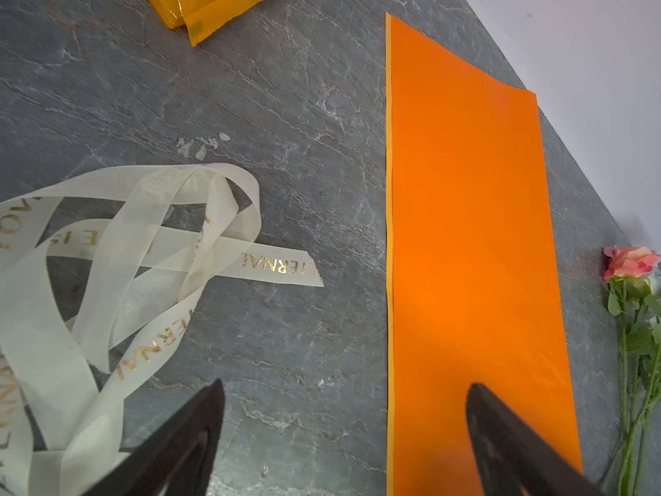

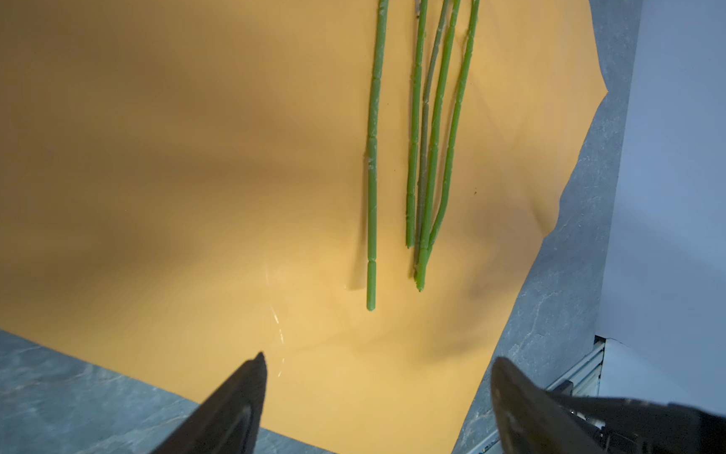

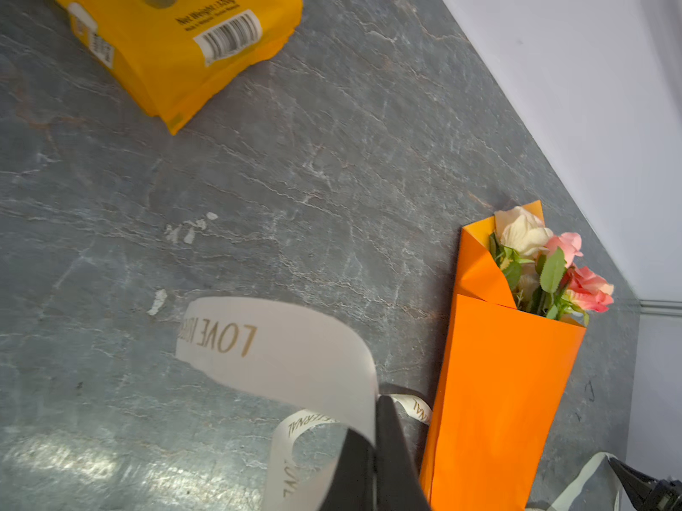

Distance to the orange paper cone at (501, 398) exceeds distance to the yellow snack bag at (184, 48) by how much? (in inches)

6.3

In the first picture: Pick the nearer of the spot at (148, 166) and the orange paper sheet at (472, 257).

spot at (148, 166)

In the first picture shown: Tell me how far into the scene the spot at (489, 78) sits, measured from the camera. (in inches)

15.4

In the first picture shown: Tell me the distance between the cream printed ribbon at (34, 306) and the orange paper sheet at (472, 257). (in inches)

14.3

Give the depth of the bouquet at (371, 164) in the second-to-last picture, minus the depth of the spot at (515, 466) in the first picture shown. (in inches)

4.5

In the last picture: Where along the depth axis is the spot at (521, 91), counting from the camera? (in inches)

17.3

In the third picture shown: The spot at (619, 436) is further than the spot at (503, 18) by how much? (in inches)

7.7

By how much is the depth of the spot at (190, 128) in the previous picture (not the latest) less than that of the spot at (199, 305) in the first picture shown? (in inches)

2.4

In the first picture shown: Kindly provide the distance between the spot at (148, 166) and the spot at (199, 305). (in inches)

3.6

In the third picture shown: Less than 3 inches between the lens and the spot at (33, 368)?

No.

